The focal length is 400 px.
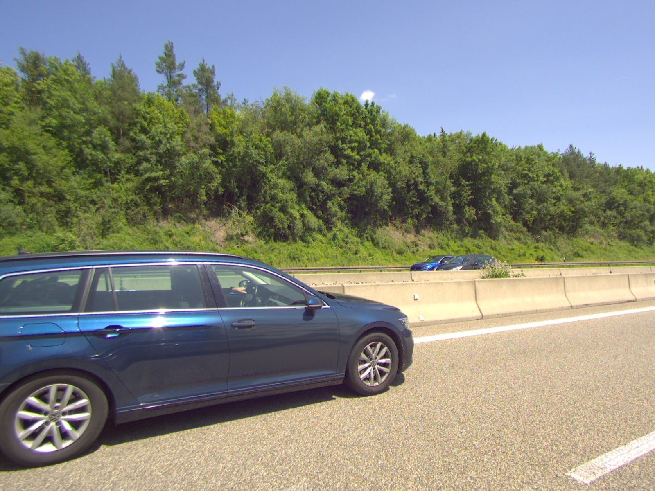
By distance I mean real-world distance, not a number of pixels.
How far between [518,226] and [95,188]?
52026 millimetres

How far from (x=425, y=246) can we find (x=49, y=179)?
115 feet

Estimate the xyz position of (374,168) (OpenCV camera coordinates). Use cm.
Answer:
(519, -824, 4484)

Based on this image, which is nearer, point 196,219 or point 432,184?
point 196,219

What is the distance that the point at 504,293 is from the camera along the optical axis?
9.60 metres

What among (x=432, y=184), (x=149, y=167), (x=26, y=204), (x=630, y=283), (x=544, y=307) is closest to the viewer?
(x=544, y=307)

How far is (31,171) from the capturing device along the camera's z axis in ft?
92.6

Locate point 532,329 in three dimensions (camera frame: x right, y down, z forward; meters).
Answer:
(3.84, 1.50, 7.54)

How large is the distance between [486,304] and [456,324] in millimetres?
1666

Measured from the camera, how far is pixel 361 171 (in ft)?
139

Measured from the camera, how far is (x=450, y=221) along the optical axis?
1989 inches

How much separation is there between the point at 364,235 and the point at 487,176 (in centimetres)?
1940

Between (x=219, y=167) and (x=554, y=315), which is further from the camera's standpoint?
(x=219, y=167)

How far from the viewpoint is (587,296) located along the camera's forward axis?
36.9 ft

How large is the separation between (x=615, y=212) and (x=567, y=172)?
12.0 metres

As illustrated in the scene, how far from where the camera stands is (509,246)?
5248cm

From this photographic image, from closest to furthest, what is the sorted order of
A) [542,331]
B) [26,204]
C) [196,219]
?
[542,331] < [26,204] < [196,219]

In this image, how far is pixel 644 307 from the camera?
10.5 metres

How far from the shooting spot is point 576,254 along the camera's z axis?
186 ft

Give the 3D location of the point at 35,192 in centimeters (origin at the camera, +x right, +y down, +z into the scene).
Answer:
(-2058, -361, 2831)

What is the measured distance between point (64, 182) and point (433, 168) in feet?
124

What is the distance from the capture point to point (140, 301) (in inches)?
122
